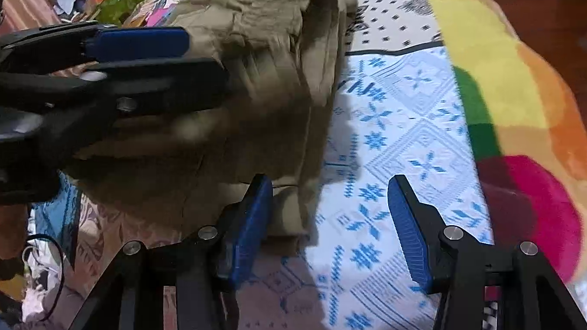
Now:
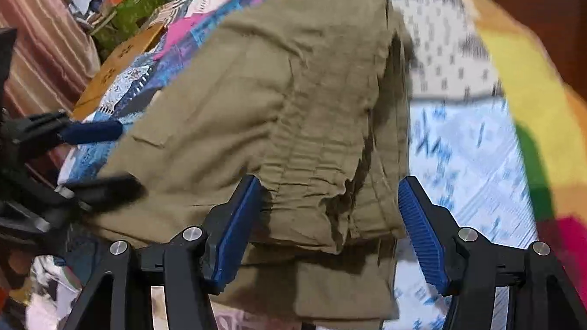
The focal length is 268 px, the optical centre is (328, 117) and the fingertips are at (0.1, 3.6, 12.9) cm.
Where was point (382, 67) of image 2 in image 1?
[305, 3]
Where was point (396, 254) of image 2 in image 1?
[323, 177]
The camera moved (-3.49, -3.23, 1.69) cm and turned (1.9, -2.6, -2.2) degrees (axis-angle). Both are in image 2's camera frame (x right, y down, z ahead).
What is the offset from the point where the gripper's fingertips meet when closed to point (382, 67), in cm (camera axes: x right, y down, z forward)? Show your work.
In image 1: (305, 3)
Lens distortion: small
Without the rotation = (305, 3) rotated by (-1.9, 2.6, 2.2) degrees = (322, 13)
Disparity in x = 322 - 382 = -60 px
Pixels from centre = 322 - 328 = -6 px
Depth = (focal length * move right - pixels from centre * move ahead) / disparity = (268 * (-3.49) - (-6) * 1.69) / (-60) = (-935.32 - (-10.14)) / (-60) = -925.18 / (-60) = 15.4 cm
Right of the camera = (x - centre x) * depth / focal length = (382 - 328) * 15.4 / 268 = 3.1 cm
Down from the camera = (y - centre y) * depth / focal length = (67 - 117) * 15.4 / 268 = -2.9 cm
From the fingertips = (right, down, depth) - fingertips = (3.1, -2.9, 15.4) - (0.1, 3.6, 12.9) = (3.0, -6.5, 2.5) cm
Between the fingers? no
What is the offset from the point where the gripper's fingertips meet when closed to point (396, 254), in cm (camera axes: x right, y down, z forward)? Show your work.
In image 1: (323, 177)
Lens distortion: too large to triangulate
Estimated depth ~ 12.6 cm
Right of the camera ~ 3.6 cm
Down from the camera ~ 7.3 cm
From the fingertips = (right, down, depth) - fingertips = (3.6, 7.3, 12.6) - (0.1, 3.6, 12.9) = (3.5, 3.7, -0.3) cm
Between the fingers? no
